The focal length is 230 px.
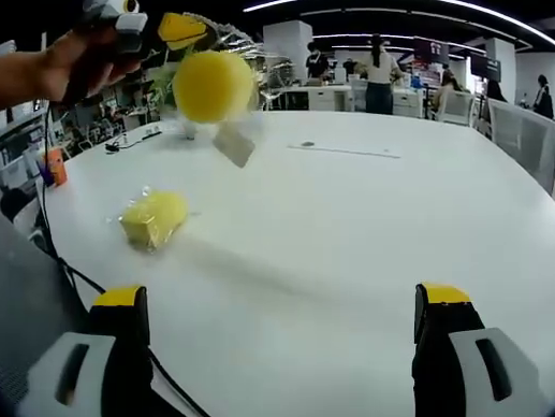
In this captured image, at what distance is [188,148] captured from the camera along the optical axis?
2.286 ft

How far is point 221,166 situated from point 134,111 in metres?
6.081

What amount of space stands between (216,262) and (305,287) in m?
0.111

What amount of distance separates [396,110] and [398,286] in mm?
3015

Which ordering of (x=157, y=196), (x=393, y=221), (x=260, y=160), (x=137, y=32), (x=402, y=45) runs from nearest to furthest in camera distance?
(x=137, y=32) < (x=393, y=221) < (x=157, y=196) < (x=260, y=160) < (x=402, y=45)

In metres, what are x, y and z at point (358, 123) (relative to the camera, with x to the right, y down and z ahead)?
(0.313, -0.327, 0.792)

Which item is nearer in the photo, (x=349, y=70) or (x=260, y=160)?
(x=260, y=160)

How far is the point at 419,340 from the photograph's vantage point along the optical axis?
0.070 metres

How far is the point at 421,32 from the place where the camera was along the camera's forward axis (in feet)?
11.615

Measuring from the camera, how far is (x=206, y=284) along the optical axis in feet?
0.766

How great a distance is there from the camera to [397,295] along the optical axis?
0.630ft

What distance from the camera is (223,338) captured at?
0.177m

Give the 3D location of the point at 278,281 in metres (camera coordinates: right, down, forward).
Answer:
(0.001, 0.077, 0.231)

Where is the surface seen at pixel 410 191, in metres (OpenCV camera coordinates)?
(0.233, -0.025, 0.346)

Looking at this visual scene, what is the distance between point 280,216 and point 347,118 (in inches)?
28.25

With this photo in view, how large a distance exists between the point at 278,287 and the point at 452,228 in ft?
0.836

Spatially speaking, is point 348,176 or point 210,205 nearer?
point 210,205

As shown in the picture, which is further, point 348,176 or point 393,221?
point 348,176

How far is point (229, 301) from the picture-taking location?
213 millimetres

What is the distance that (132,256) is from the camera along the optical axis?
27.3 centimetres

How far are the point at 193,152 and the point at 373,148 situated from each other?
52.5 centimetres

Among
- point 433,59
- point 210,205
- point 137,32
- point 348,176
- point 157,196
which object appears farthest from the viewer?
point 433,59

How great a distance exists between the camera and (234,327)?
0.187 metres
